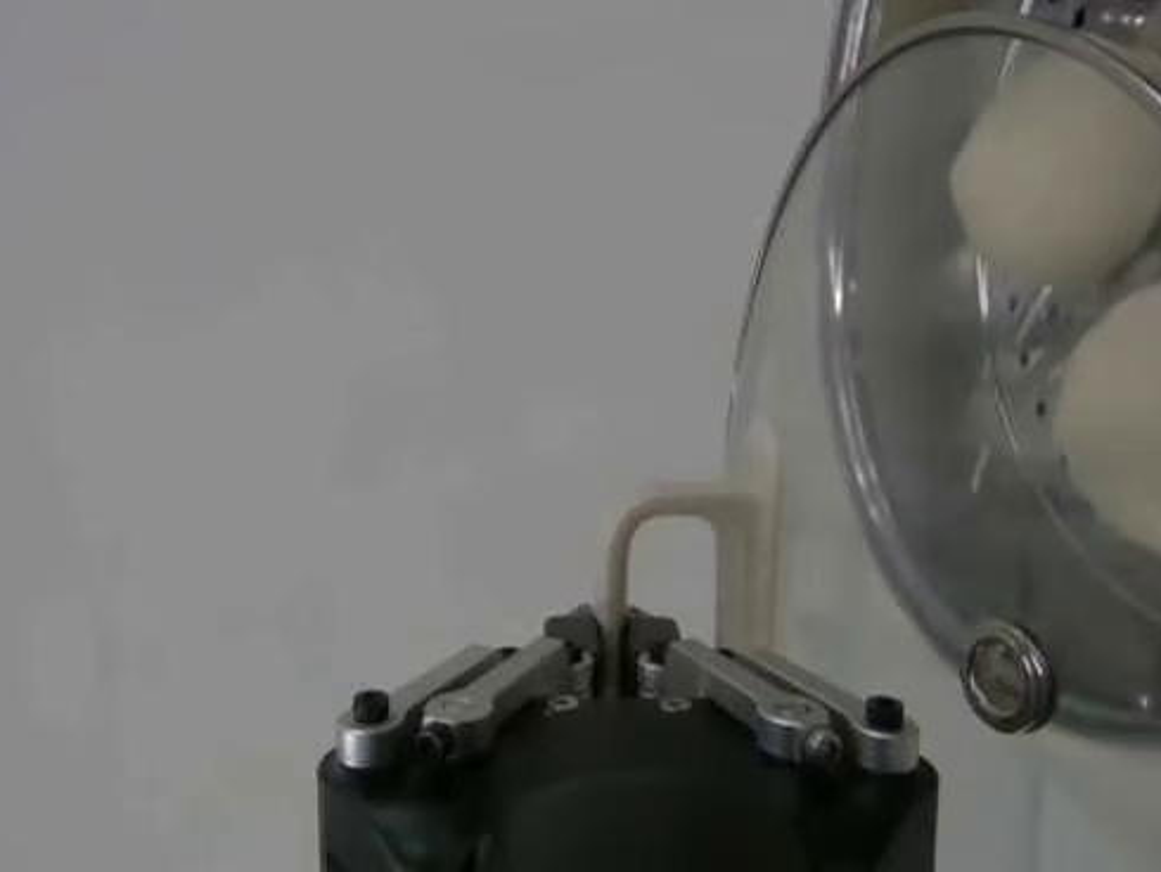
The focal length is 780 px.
How much jaw opening does the steamer-side baozi at [1062, 174] require?
About 65 millimeters.
Guess how far the steamer-side baozi at [1062, 174] is from the lens.
About 235 millimeters.
